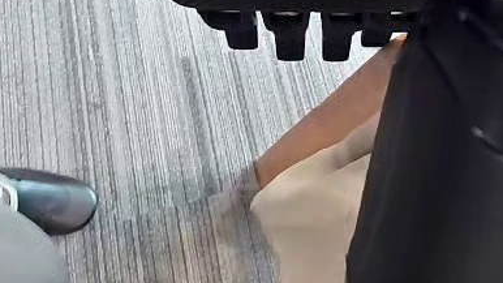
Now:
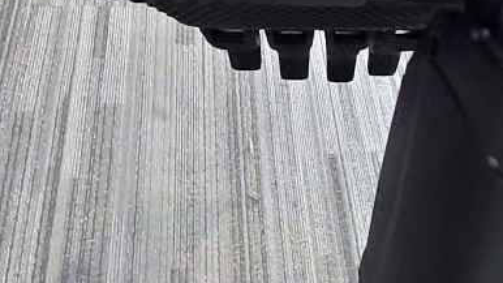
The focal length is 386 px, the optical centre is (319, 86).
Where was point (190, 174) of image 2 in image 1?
[20, 84]
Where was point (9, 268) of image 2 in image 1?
out of view
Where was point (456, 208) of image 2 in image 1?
on the gripper
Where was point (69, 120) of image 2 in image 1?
out of view
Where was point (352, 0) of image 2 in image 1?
on the gripper
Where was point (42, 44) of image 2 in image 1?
out of view
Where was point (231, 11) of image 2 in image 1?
on the gripper
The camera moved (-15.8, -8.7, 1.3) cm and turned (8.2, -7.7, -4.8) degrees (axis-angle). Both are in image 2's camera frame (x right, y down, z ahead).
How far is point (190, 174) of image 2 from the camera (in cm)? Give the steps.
Same point in image 1: (20, 84)
Lens distortion: small
With the camera's turn undone = (20, 84) rotated by (-8.2, 7.7, 4.8) degrees = (93, 116)
Parallax in x = 93 - 190 = -97 px
Pixels from centre = 93 - 319 = -226 px
Depth = (focal length * move right - pixels from centre * move ahead) / parallax = (386 * (-15.8) - (-226) * 1.3) / (-97) = (-6098.8 - (-293.8)) / (-97) = -5805 / (-97) = 59.8 cm
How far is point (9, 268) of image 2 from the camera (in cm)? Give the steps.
Same point in image 1: out of view, so can't triangulate
Depth by eye: about 51.0 cm
